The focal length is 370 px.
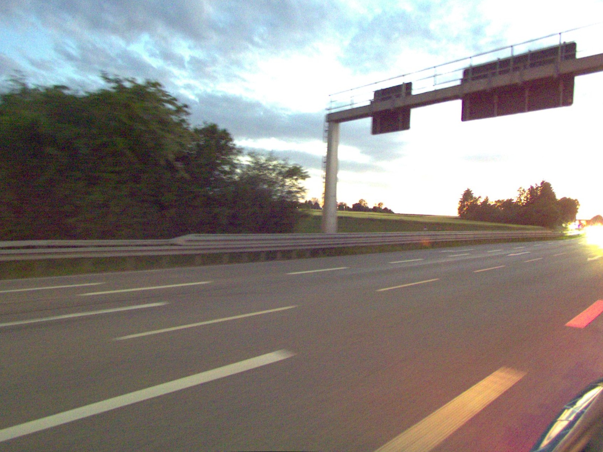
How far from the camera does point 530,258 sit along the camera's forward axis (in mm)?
18886

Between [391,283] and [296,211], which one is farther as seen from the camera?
[296,211]

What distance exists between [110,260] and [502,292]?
13209mm

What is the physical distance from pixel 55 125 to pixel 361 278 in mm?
12635

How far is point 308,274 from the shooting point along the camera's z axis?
11619mm

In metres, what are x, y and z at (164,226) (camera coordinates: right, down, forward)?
(-6.39, 0.01, 16.98)

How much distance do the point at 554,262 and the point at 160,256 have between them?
16743 mm

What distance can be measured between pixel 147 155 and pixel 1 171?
5438 millimetres

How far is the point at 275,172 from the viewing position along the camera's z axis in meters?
20.9

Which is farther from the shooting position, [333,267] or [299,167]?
[299,167]

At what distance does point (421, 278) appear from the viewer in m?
11.1

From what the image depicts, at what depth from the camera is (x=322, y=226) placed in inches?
836

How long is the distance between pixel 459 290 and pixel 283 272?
5.21m

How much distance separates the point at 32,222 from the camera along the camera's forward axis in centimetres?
1320

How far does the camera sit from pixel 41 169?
45.1 feet

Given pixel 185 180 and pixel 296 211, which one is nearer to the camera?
pixel 185 180

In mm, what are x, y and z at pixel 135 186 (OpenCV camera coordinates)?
(-7208, -1636, 15742)

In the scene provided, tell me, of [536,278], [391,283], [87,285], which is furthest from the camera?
[536,278]

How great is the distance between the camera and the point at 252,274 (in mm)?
11156

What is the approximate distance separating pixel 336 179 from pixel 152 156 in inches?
393

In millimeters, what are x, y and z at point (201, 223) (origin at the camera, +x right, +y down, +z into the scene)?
(-5057, -127, 18564)

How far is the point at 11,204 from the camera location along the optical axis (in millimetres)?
13027

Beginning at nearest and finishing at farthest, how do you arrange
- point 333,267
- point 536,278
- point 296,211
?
point 536,278 → point 333,267 → point 296,211
